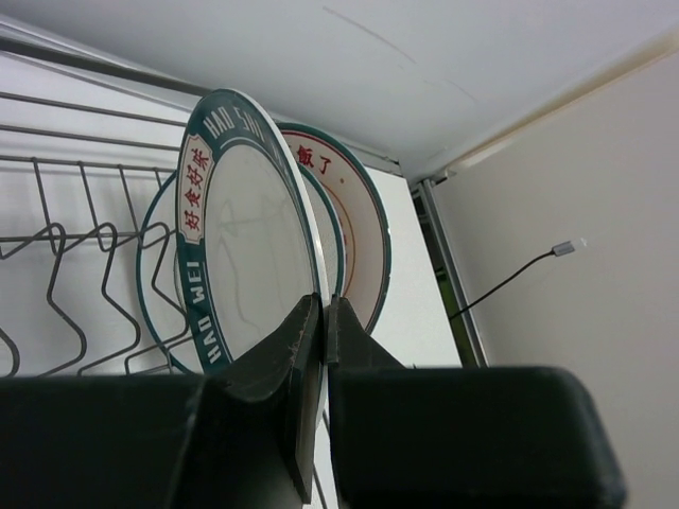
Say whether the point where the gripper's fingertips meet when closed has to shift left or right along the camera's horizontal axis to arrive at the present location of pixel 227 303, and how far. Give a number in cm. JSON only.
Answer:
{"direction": "left", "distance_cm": 5.5}

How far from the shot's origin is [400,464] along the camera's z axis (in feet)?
0.096

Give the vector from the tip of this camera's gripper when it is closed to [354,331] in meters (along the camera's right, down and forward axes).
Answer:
(0.010, 0.001, -0.043)

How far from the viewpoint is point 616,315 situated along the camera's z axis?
2.363 ft

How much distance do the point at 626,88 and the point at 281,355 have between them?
868mm

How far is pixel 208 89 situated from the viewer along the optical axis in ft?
1.597

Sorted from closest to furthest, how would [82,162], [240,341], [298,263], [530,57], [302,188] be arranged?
[302,188] < [298,263] < [240,341] < [82,162] < [530,57]

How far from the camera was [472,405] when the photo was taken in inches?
1.26

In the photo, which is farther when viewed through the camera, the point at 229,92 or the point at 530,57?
the point at 530,57

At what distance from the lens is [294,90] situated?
1.864ft

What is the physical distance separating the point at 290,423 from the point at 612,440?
859 mm

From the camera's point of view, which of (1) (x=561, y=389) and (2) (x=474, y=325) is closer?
(1) (x=561, y=389)

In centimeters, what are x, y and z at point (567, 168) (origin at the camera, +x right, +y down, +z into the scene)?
(42.3, -16.5, 78.1)

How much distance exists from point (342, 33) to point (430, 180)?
0.520 m

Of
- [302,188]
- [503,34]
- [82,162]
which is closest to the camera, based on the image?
[302,188]

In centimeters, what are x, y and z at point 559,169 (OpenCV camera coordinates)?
(41.4, -16.5, 79.1)

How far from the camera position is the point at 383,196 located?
0.682m

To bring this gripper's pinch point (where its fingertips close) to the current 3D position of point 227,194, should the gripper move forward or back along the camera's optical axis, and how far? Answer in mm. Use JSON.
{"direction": "forward", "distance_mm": 57}

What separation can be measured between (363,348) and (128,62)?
1.535ft

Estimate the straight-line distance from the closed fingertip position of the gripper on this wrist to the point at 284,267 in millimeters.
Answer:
38

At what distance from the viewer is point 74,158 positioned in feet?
1.113

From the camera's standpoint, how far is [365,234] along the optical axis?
280 mm

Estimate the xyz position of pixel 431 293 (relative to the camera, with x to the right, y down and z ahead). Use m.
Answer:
(0.143, 0.062, 0.677)

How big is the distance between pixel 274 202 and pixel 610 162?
0.765 metres

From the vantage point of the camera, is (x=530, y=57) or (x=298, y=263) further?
(x=530, y=57)

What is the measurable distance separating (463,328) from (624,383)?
0.298 m

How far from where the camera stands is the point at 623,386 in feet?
2.332
